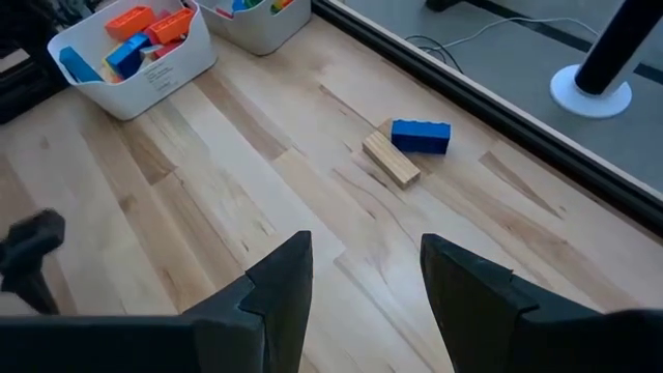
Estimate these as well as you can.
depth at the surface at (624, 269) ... 31 cm
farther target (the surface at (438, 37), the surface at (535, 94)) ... the surface at (438, 37)
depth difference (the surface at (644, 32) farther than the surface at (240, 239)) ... 72 cm
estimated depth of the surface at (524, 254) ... 33 cm
